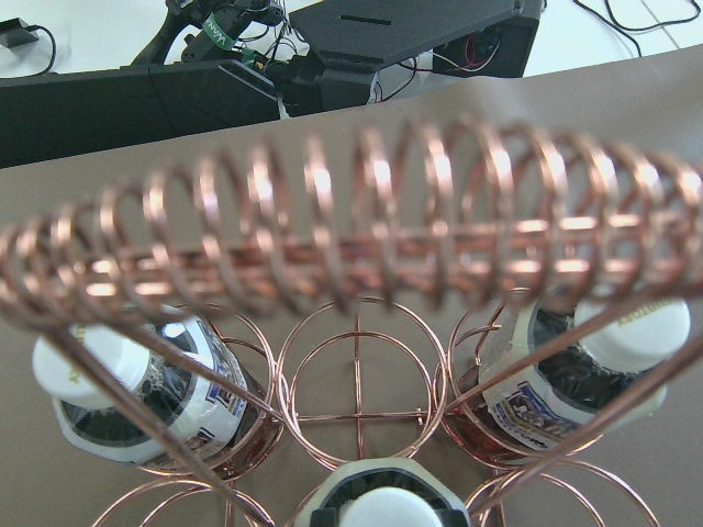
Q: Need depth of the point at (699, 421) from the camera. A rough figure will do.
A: approximately 14 in
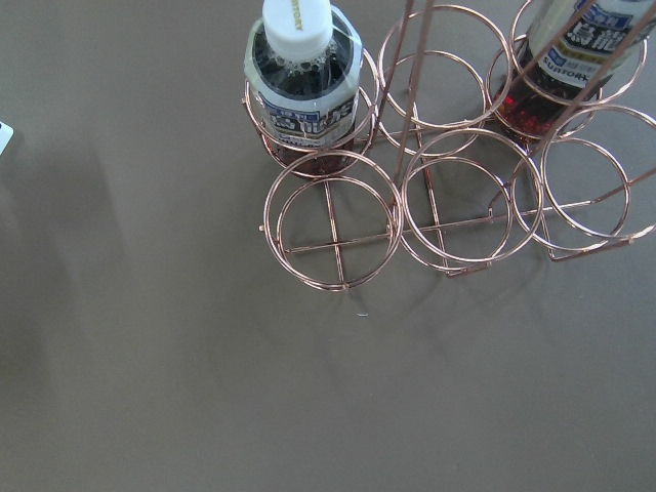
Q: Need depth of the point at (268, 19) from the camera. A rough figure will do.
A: approximately 8 in
